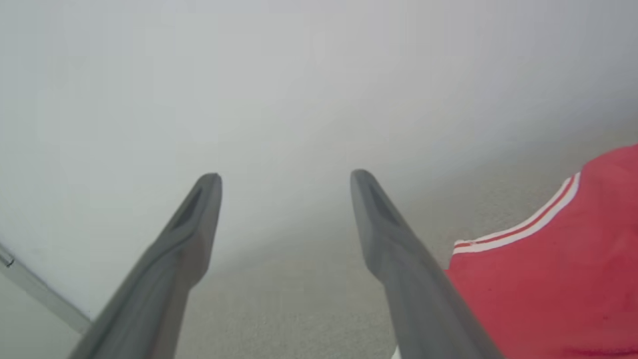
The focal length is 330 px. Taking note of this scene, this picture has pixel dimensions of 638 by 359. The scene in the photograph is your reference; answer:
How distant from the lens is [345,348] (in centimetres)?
28.7

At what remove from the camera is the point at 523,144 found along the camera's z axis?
0.53 m

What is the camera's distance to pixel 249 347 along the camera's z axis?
1.056 feet

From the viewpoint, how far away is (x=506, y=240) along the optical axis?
322 mm

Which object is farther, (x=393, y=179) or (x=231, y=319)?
(x=393, y=179)

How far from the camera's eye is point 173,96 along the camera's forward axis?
432mm

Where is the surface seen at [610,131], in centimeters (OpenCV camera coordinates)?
(48.2, -7.9, 53.9)

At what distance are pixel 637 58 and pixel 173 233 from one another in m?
0.69

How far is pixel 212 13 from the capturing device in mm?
388

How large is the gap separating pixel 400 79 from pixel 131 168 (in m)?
0.42

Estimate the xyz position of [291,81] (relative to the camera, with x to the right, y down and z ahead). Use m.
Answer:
(-0.038, -0.136, 0.441)

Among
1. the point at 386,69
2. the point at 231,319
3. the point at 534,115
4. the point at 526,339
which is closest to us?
the point at 526,339

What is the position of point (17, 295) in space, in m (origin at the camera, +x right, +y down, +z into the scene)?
(-0.476, 0.186, 0.483)

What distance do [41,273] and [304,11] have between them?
61.6 cm

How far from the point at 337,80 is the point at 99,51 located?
0.31 metres

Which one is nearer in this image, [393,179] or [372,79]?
[372,79]

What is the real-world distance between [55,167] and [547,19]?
0.74 meters

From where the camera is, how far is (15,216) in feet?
1.60

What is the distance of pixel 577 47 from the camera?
46.4cm

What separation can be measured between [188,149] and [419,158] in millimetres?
355

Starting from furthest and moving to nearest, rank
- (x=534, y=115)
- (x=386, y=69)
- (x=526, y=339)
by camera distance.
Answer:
(x=534, y=115) → (x=386, y=69) → (x=526, y=339)

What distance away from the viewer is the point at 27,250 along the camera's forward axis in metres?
0.52
